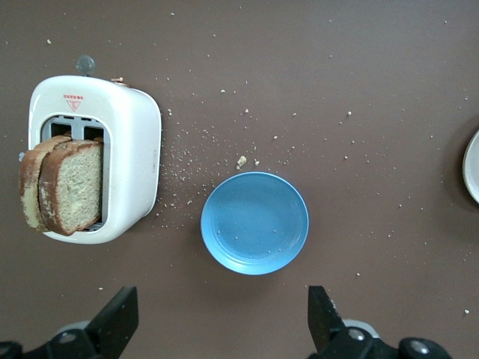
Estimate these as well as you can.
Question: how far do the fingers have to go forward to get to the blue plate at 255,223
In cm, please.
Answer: 38.6 centimeters

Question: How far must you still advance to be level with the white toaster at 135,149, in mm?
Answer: 243 millimeters

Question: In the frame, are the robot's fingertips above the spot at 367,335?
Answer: Yes

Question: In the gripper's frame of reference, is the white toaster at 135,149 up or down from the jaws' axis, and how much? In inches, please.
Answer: Up by 3.4 inches

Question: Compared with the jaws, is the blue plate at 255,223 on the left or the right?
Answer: Right

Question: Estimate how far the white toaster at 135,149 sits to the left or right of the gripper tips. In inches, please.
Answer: Left by 5.4 inches

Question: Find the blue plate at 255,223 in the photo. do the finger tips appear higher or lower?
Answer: Lower

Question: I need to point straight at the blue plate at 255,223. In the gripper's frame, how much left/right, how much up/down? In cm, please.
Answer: Right by 3.5 centimeters and down by 4.9 centimeters

